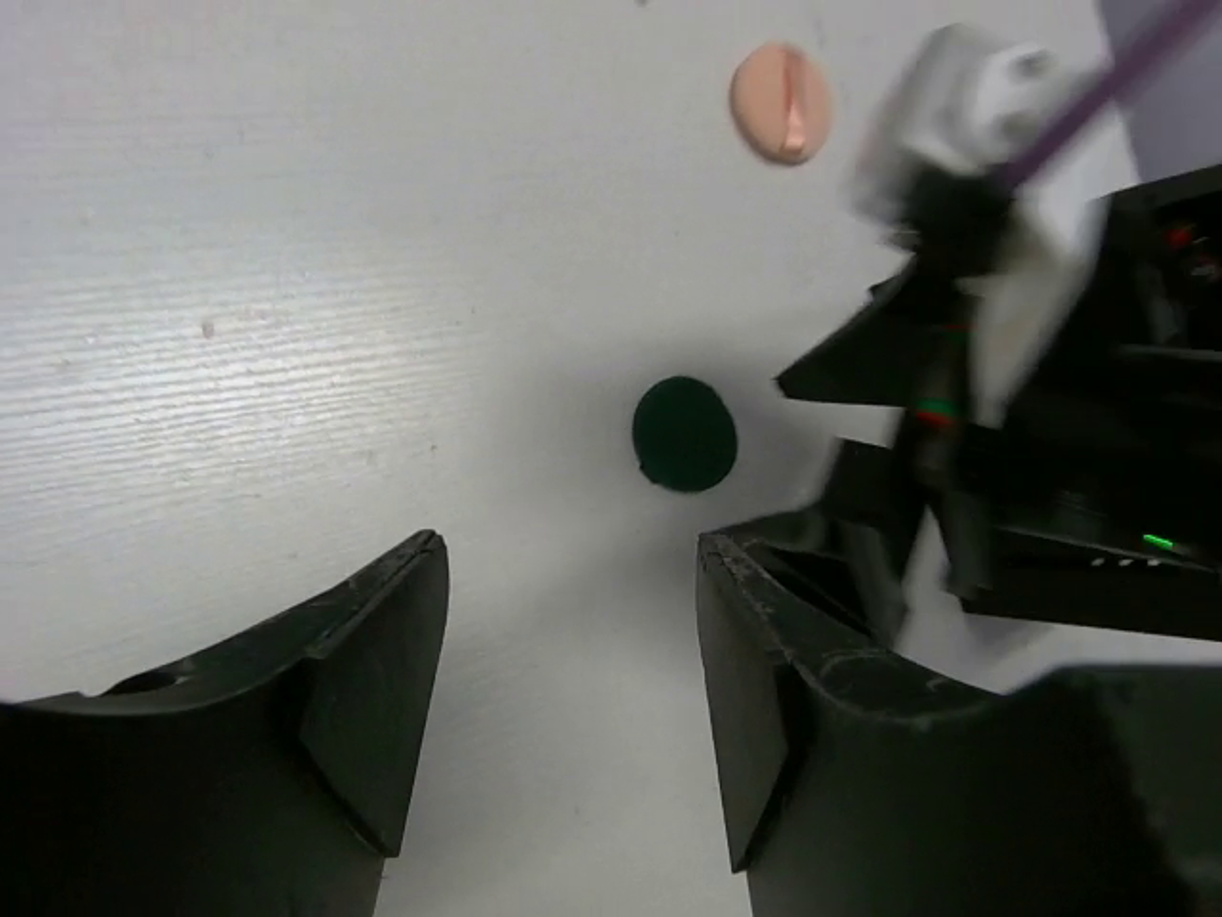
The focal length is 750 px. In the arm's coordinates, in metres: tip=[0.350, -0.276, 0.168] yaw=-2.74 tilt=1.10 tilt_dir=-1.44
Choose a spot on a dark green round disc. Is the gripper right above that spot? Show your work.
Dark green round disc: pixel (684, 438)
Going straight down, the gripper lands at: (398, 560)
Error right in the picture ≈ 0.125 m
Error up in the picture ≈ 0.057 m
Picture right, in the arm's axes = (cos(yaw), sin(yaw)) = (cos(-2.74), sin(-2.74)) = (-0.920, -0.391)
Picture up, in the arm's axes = (-sin(yaw), cos(yaw)) = (0.391, -0.920)
Move = error right × picture right + error up × picture up = 0.125 × (-0.920, -0.391) + 0.057 × (0.391, -0.920) = (-0.093, -0.101) m
Target = tip + move = (0.350, -0.276) + (-0.093, -0.101) = (0.257, -0.377) m
Distance to move = √((-0.093)² + (-0.101)²) = 0.137 m
Lined up (within 0.02 m)? 0.137 ≥ 0.02, so no
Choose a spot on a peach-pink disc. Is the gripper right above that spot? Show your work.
Peach-pink disc: pixel (778, 90)
Going straight down, the gripper lands at: (398, 560)
Error right in the picture ≈ 0.171 m
Error up in the picture ≈ 0.233 m
Picture right, in the arm's axes = (cos(yaw), sin(yaw)) = (cos(-2.74), sin(-2.74)) = (-0.920, -0.391)
Picture up, in the arm's axes = (-sin(yaw), cos(yaw)) = (0.391, -0.920)
Move = error right × picture right + error up × picture up = 0.171 × (-0.920, -0.391) + 0.233 × (0.391, -0.920) = (-0.066, -0.281) m
Target = tip + move = (0.350, -0.276) + (-0.066, -0.281) = (0.284, -0.557) m
Distance to move = √((-0.066)² + (-0.281)²) = 0.289 m
Lined up (within 0.02 m)? 0.289 ≥ 0.02, so no
